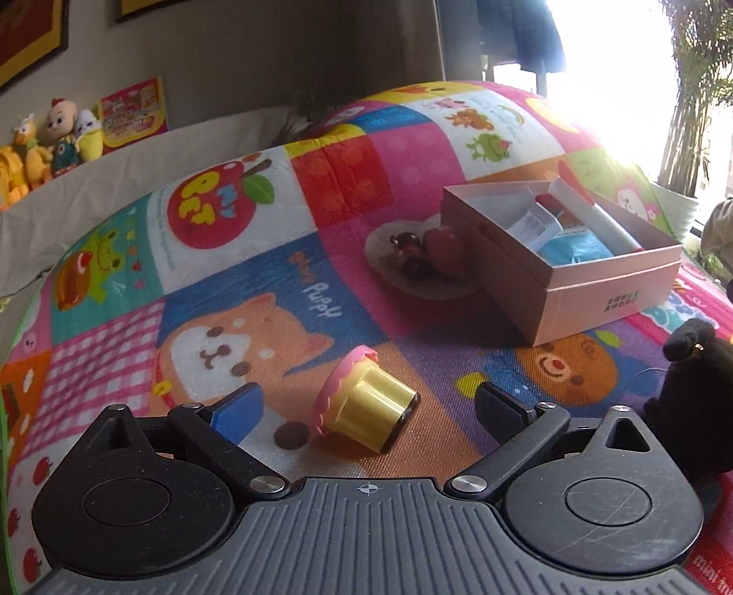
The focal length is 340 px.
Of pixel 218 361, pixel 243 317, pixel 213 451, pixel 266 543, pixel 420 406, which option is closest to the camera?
pixel 266 543

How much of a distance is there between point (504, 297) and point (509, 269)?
0.03 metres

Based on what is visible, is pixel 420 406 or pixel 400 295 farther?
pixel 400 295

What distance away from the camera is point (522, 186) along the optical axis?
372mm

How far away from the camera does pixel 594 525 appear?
1.63 inches

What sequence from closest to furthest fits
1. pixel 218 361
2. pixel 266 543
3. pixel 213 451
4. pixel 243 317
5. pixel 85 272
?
pixel 266 543 → pixel 213 451 → pixel 218 361 → pixel 243 317 → pixel 85 272

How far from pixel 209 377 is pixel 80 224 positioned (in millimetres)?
937

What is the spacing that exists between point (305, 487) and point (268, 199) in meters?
0.36

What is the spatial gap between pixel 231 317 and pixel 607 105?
258.2 cm

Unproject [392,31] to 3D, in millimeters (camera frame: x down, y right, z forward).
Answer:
(-659, 65, 647)

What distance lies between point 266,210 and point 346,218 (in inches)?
3.69

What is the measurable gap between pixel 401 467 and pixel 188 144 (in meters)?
0.98

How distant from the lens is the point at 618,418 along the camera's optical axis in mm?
77

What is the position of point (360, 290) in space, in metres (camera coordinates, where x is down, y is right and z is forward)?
(-0.010, -0.005, 0.328)

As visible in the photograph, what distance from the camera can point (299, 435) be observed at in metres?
0.19

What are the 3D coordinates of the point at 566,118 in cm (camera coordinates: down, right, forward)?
(-33.9, 37.2, 49.0)

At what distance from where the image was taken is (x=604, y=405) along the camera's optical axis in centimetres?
18.0

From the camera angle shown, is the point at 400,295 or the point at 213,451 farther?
the point at 400,295

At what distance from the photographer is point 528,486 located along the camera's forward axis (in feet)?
0.19

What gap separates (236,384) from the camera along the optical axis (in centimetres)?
23.5

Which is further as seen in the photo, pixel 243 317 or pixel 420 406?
pixel 243 317

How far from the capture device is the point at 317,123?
0.62 metres

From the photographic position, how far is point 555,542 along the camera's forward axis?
0.133ft
